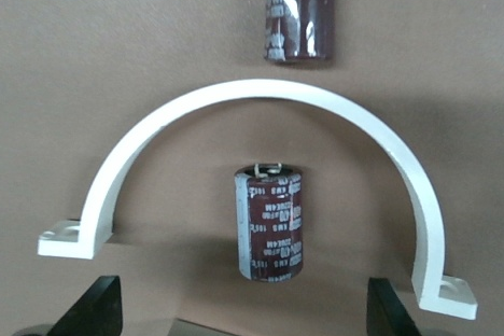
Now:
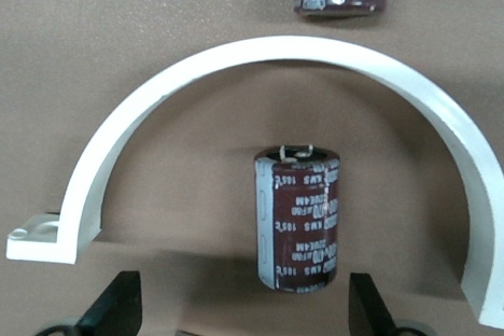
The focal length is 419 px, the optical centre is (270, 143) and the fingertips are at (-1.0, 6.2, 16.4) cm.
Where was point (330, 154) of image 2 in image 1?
[294, 170]
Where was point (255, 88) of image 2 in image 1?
[237, 117]
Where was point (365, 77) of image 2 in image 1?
[323, 110]
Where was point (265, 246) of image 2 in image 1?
[243, 244]
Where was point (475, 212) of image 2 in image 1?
[417, 218]
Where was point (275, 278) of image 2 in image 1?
[251, 270]
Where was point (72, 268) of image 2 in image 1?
[91, 262]
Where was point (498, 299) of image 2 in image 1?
[433, 288]
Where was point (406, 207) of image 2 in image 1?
[361, 210]
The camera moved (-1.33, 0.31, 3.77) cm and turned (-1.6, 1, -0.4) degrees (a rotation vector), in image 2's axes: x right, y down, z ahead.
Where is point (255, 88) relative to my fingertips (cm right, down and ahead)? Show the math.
Same point in image 1: (237, 117)
Lens distortion: small
Corrected for the turn = (237, 117) rotated by (1.6, -1, 0.4) degrees = (230, 105)
Disparity in x = 230 - 255 = -25 px
Pixels from centre = 230 - 270 = -40 px
Depth = (focal length * move right - pixels from centre * move ahead) / disparity = (419 * (-1.33) - (-40) * 3.77) / (-25) = (-557.27 - (-150.8)) / (-25) = -406.47 / (-25) = 16.3 cm
Right of the camera = (x - centre x) * depth / focal length = (255 - 270) * 16.3 / 419 = -0.6 cm
Down from the camera = (y - centre y) * depth / focal length = (88 - 143) * 16.3 / 419 = -2.1 cm
From the fingertips = (right, down, depth) - fingertips = (-0.6, -2.1, 16.3) - (-1.0, 6.2, 16.4) = (0.4, -8.3, -0.1) cm
Would the fingertips close on that exact spot? no
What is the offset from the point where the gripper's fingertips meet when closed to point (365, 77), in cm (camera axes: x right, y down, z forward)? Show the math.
Same point in image 1: (323, 110)
Lens distortion: small
Corrected for the turn = (323, 110) rotated by (1.6, -1, 0.4) degrees = (316, 99)
Disparity in x = 316 - 365 = -49 px
Pixels from centre = 316 - 270 = 46 px
Depth = (focal length * move right - pixels from centre * move ahead) / disparity = (419 * (-1.33) - 46 * 3.77) / (-49) = (-557.27 - 173.42) / (-49) = -730.69 / (-49) = 14.9 cm
Right of the camera = (x - centre x) * depth / focal length = (365 - 270) * 14.9 / 419 = 3.4 cm
Down from the camera = (y - centre y) * depth / focal length = (77 - 143) * 14.9 / 419 = -2.3 cm
From the fingertips = (right, down, depth) - fingertips = (3.4, -2.3, 14.9) - (-1.0, 6.2, 16.4) = (4.4, -8.5, -1.5) cm
Would the fingertips close on that exact spot? no
